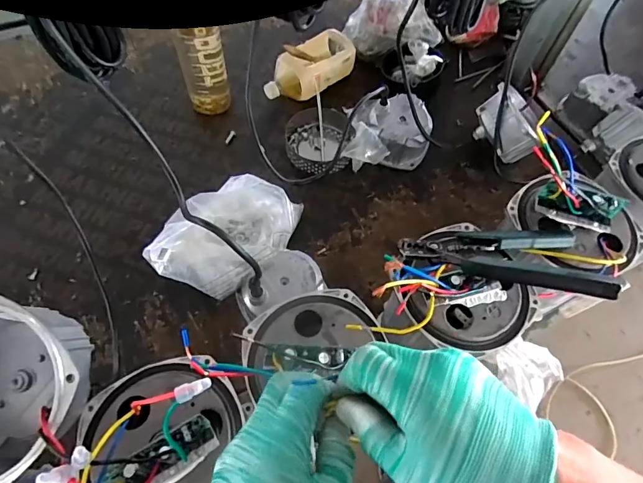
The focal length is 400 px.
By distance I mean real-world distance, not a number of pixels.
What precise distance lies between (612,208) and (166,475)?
0.500m

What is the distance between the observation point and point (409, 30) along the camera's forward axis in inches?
34.54

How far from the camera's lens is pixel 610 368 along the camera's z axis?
4.760ft

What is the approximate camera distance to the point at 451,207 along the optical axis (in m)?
0.755

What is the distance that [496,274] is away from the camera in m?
0.371

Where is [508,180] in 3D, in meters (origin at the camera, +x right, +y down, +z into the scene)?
(0.359, -0.117, 0.771)

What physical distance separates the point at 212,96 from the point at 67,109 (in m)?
0.300

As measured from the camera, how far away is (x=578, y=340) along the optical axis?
1481 millimetres

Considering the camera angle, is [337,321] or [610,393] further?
[610,393]

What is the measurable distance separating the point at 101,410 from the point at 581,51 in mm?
1215

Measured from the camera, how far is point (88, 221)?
2.268ft

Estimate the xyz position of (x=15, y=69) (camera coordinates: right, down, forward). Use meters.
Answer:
(-0.668, -0.376, 0.880)

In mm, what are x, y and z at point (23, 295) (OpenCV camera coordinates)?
(-457, 83, 617)

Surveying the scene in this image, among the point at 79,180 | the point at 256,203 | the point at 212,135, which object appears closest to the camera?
the point at 256,203

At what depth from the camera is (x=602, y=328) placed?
1503 millimetres

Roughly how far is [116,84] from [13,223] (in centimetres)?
35.4

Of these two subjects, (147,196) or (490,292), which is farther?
(147,196)

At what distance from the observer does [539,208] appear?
18.21 inches

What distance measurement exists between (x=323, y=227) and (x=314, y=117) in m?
0.253

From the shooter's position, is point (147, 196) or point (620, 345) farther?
point (620, 345)

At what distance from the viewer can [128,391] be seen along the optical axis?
35.3cm

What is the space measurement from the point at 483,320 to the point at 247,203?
0.392 m

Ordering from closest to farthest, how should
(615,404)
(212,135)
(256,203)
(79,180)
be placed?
(256,203), (79,180), (212,135), (615,404)
